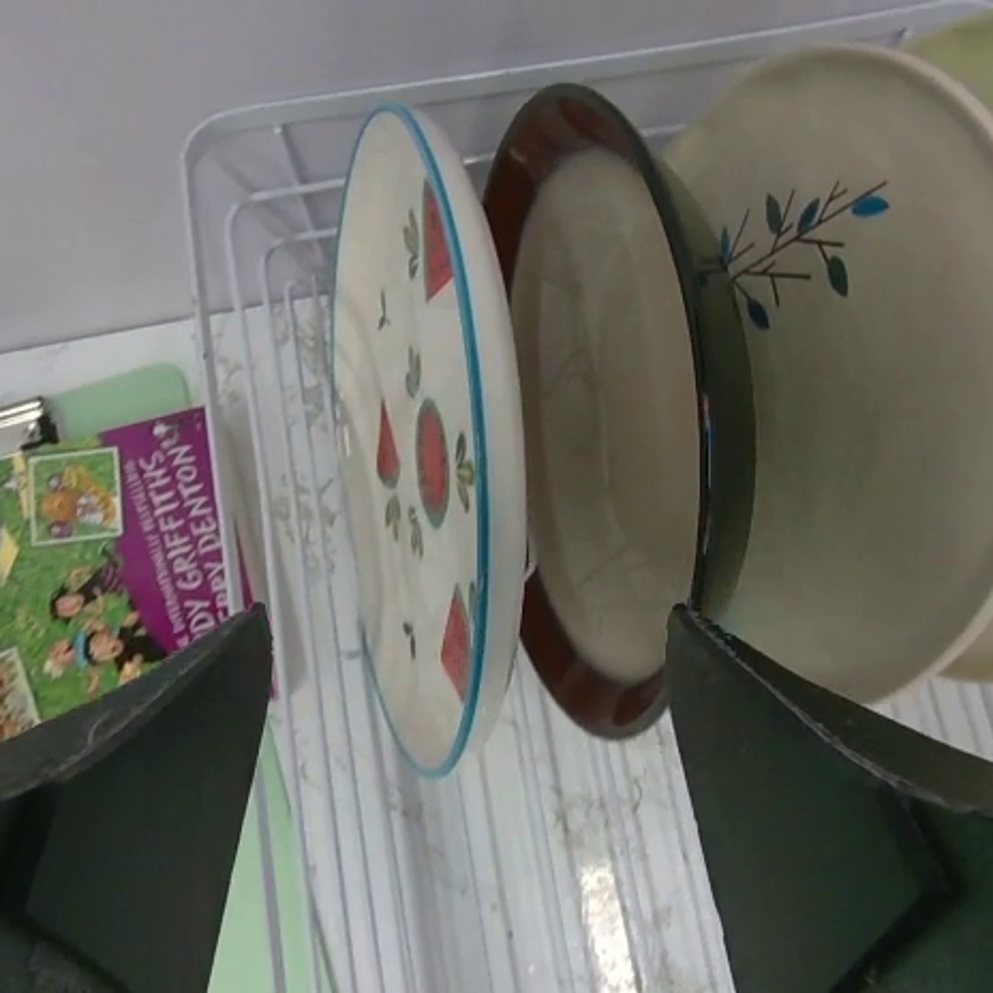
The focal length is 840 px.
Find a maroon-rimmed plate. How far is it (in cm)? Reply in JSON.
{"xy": [638, 480], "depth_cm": 25.9}
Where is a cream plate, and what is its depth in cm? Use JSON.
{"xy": [895, 262], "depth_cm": 22.7}
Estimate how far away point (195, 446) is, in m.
0.358
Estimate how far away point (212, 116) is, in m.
0.286
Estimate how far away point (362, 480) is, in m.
0.373
